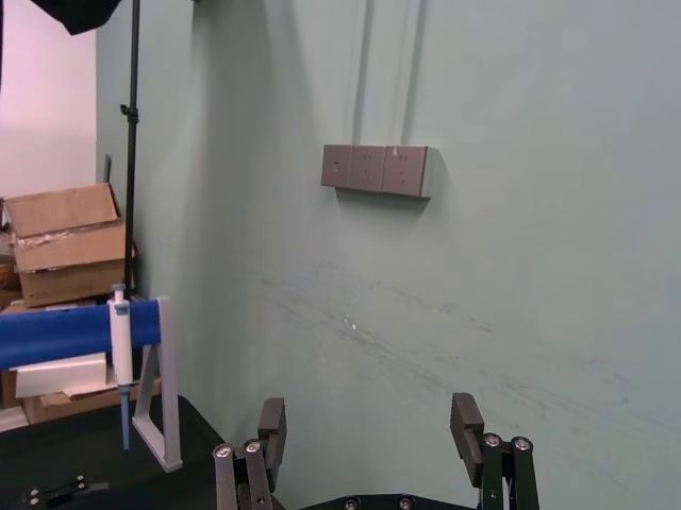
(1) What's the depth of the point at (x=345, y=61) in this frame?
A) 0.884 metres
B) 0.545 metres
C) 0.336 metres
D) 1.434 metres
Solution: A) 0.884 metres
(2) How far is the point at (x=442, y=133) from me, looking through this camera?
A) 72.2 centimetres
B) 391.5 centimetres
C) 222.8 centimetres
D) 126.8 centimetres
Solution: A) 72.2 centimetres
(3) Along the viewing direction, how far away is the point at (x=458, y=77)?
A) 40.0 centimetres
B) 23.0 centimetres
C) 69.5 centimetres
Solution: C) 69.5 centimetres
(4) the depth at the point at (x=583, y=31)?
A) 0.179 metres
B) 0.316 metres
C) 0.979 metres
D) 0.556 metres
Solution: D) 0.556 metres
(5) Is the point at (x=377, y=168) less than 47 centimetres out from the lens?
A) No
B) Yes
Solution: A) No
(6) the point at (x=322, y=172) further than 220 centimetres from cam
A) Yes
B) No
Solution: B) No
